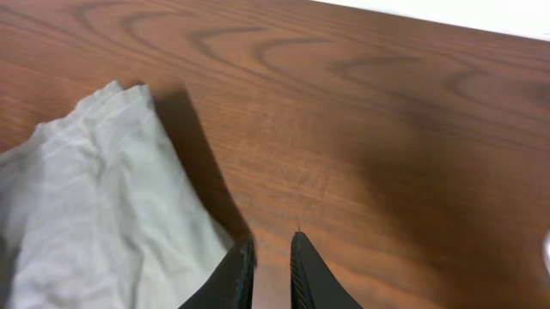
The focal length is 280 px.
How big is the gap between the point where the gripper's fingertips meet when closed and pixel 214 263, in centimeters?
16.4

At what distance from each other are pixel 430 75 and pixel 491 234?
189 mm

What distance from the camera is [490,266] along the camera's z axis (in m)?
0.26

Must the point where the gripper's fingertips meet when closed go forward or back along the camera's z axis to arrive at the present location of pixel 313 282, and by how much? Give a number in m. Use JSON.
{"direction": "back", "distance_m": 0.033}

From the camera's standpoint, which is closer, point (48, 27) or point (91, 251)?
point (91, 251)

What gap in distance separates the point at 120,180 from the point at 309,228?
19.0 centimetres

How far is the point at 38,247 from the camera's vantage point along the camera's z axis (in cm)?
24.8

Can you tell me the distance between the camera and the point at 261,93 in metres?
0.34

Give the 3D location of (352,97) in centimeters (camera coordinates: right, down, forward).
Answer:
(9.7, -6.7, 33.4)

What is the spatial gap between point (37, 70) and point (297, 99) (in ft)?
1.19

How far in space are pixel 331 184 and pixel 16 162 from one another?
0.34 meters

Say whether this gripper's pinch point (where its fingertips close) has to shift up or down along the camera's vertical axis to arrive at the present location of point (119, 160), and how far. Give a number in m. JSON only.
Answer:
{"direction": "up", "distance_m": 0.027}

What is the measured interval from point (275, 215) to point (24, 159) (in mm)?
274

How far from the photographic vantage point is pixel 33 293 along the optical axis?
235 millimetres

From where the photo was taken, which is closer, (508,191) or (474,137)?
(508,191)

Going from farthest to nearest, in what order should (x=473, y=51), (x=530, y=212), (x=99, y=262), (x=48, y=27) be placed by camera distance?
(x=48, y=27)
(x=473, y=51)
(x=530, y=212)
(x=99, y=262)

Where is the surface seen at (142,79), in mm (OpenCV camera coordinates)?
(-171, -97, 365)

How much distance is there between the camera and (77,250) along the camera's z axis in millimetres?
245

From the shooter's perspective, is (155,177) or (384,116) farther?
(384,116)

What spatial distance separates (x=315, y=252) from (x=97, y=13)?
1.620 feet

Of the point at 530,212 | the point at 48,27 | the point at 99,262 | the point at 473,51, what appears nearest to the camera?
the point at 99,262

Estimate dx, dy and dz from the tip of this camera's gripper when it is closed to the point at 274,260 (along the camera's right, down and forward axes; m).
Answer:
(0.002, 0.072, 0.181)

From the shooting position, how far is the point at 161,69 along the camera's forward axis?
0.37m

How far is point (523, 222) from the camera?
0.894 ft

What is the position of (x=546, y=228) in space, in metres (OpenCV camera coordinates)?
(0.266, 0.074, 0.269)

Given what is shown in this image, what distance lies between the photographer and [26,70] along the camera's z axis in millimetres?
384

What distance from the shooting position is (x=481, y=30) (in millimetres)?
355
